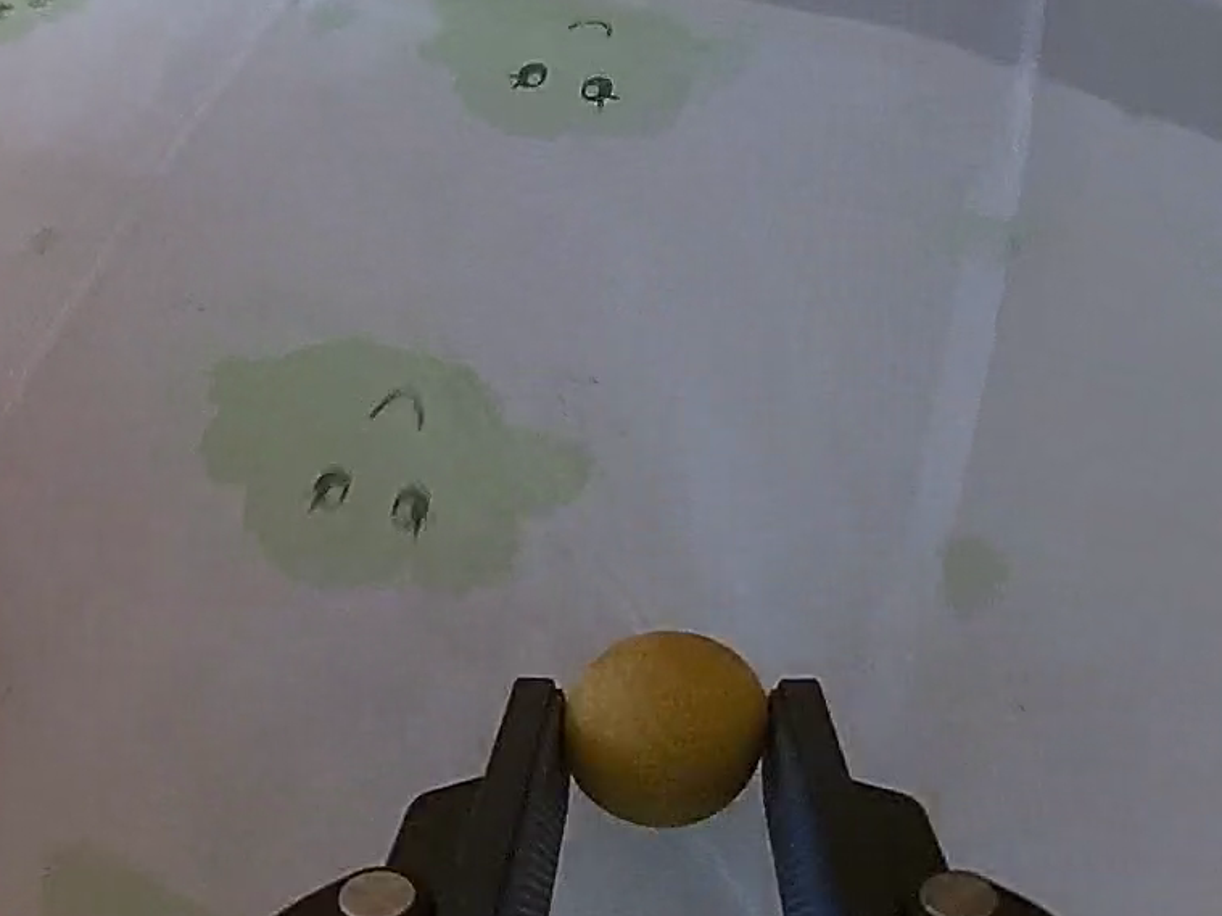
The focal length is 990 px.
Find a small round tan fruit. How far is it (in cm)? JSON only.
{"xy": [667, 731], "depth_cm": 10.9}
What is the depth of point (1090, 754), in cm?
13.7
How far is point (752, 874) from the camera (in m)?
0.131
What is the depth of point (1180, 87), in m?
0.195
